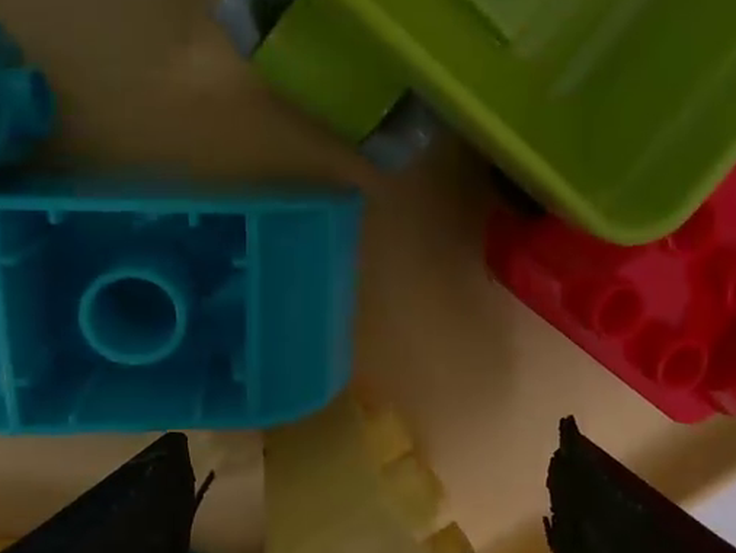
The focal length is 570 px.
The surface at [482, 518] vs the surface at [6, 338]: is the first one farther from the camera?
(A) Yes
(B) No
A
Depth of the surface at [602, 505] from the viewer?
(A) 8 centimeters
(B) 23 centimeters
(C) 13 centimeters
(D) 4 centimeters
A
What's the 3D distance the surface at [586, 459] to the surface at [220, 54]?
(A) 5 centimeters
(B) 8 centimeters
B
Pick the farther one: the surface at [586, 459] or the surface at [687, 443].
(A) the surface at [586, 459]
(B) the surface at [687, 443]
B
